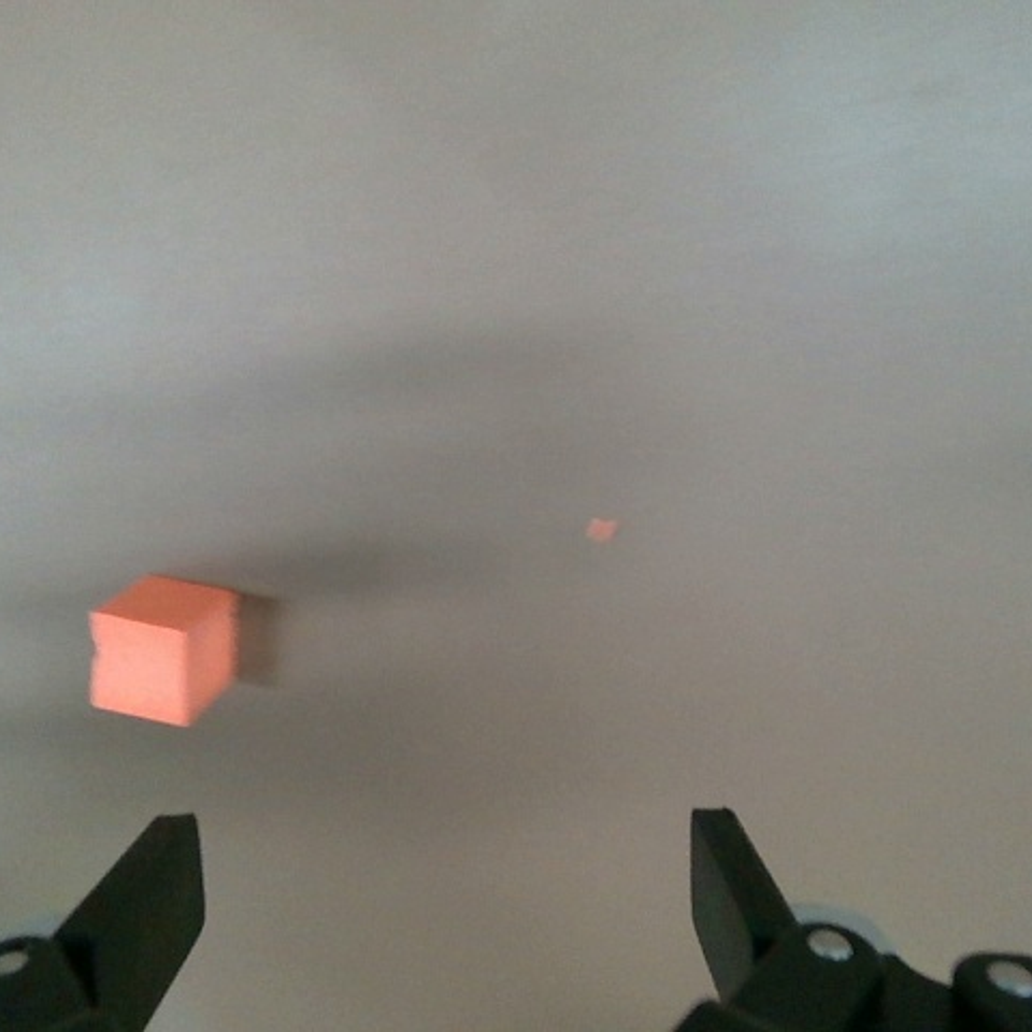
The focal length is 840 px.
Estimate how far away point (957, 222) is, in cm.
39.5
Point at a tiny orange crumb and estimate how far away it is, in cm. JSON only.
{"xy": [598, 527], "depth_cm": 47.3}
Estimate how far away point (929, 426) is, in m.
0.42
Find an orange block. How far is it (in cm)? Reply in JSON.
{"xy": [160, 646], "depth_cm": 46.3}
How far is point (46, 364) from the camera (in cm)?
50.0
